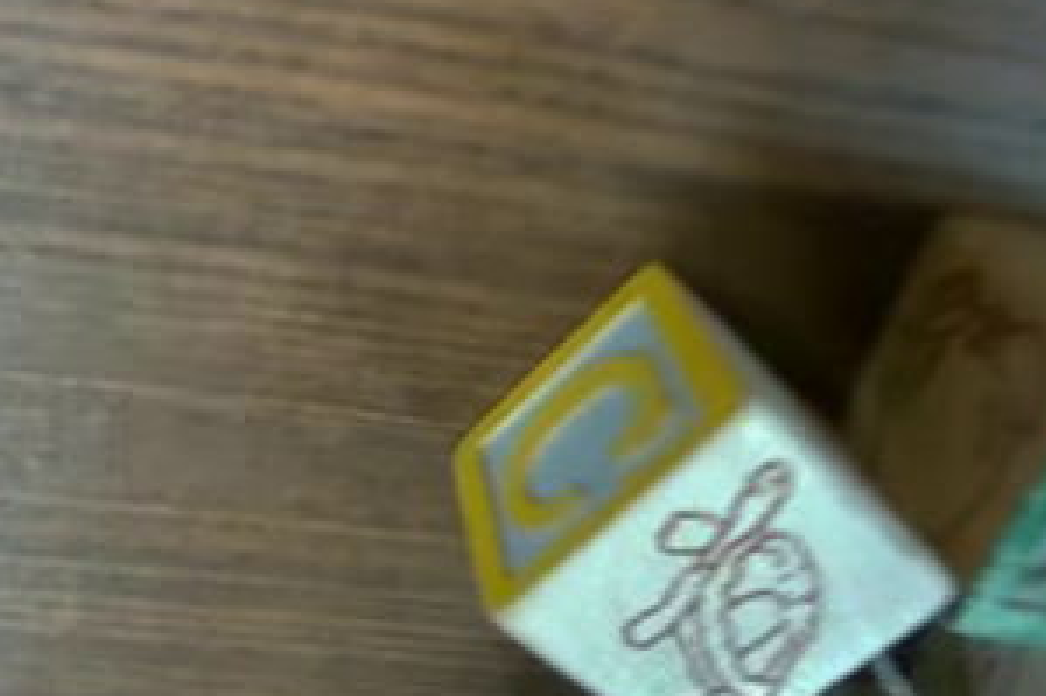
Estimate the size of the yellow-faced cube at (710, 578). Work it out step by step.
Actual size: about 4.0 cm
Opposite edges: (527, 380), (816, 694)
Apparent size = sqrt((816 - 527)^2 + (694 - 380)^2) = 427 px
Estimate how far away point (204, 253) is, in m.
0.113
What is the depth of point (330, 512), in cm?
12.9
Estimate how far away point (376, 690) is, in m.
0.143
